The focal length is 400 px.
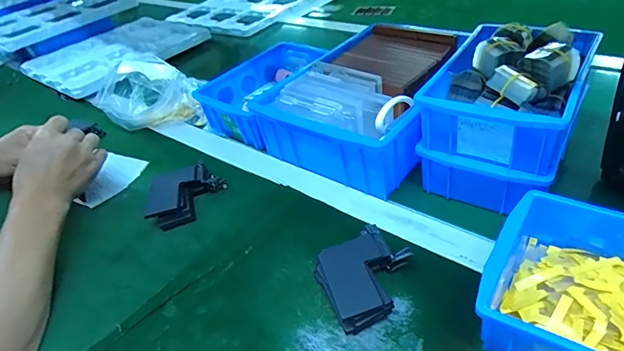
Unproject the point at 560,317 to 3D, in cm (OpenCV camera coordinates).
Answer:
(17.9, 10.2, 27.2)

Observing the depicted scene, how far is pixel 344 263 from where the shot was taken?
353mm

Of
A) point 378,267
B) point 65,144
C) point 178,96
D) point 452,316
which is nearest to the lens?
point 452,316

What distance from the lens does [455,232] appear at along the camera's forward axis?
396mm

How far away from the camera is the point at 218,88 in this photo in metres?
0.634

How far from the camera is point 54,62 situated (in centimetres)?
99.0

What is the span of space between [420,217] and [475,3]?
68.8 centimetres

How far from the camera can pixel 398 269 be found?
36.9cm

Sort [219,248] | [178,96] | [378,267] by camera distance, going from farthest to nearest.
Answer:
1. [178,96]
2. [219,248]
3. [378,267]

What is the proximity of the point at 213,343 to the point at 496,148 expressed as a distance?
0.305 m

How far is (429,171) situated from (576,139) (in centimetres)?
21.1

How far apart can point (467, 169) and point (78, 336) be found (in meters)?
0.395

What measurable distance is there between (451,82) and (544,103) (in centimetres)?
9.2

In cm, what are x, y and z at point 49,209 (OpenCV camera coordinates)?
(-27.4, 3.6, 44.2)

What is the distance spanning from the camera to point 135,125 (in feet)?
2.194

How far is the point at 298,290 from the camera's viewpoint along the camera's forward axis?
374 mm

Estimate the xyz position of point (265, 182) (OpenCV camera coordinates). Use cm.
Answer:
(-5.7, 1.0, 51.1)

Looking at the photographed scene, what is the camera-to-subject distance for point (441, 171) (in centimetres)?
41.2

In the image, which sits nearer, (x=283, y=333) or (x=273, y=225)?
(x=283, y=333)

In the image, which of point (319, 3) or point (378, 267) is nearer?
point (378, 267)

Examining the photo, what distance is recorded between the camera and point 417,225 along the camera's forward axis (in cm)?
40.3

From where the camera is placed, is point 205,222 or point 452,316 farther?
point 205,222

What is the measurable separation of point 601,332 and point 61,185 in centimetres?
54.0
